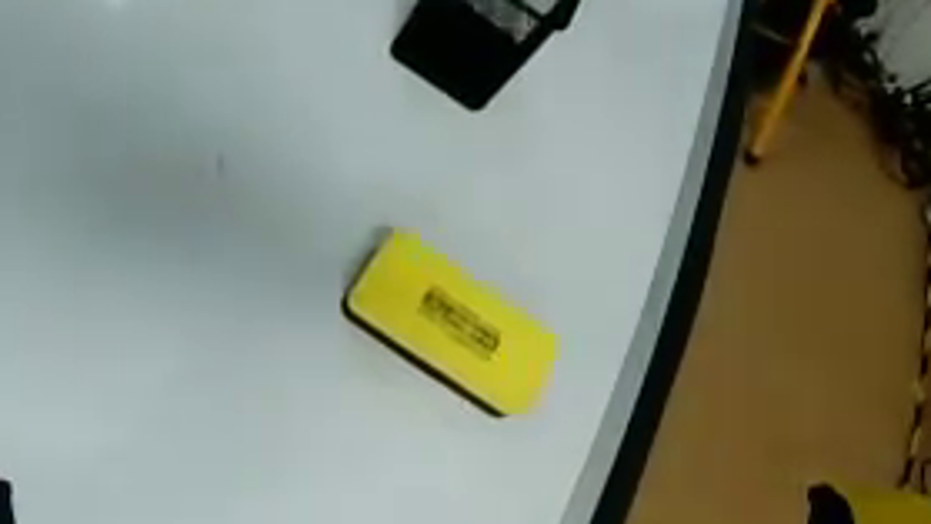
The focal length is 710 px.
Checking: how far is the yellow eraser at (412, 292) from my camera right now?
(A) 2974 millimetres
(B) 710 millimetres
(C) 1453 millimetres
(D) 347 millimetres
D
